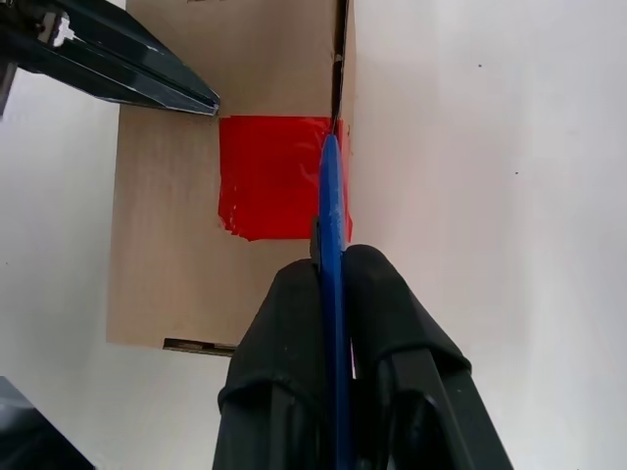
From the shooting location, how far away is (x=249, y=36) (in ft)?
0.460

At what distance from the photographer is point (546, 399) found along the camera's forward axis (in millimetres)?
188

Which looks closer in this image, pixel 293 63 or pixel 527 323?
pixel 293 63

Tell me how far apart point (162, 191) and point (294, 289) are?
0.300ft

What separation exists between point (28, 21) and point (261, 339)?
0.390ft

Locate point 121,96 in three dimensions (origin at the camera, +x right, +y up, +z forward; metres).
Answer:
(-0.061, 0.045, 0.127)

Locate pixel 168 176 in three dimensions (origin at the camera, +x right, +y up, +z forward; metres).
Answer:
(-0.051, 0.021, 0.144)

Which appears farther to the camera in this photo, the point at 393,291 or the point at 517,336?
the point at 517,336

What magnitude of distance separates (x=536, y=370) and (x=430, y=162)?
0.117 meters

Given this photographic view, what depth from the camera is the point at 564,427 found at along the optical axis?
0.608 ft

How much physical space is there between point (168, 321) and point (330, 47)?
4.55 inches

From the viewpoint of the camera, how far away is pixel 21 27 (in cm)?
11.2

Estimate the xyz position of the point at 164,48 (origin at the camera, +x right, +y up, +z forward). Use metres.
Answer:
(-0.047, 0.060, 0.126)

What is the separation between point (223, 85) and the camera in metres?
0.141

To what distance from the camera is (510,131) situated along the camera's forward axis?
0.196 m

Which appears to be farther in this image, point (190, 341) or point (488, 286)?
point (488, 286)

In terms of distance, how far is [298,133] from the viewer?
13.6cm

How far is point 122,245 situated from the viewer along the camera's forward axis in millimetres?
146

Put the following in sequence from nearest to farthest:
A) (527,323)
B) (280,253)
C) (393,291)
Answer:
1. (393,291)
2. (280,253)
3. (527,323)

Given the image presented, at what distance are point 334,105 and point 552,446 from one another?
0.631 ft

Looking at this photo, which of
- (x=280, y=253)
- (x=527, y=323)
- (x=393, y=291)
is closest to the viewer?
(x=393, y=291)

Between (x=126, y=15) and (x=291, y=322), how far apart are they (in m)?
0.116

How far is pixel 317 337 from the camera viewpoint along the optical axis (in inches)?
2.53
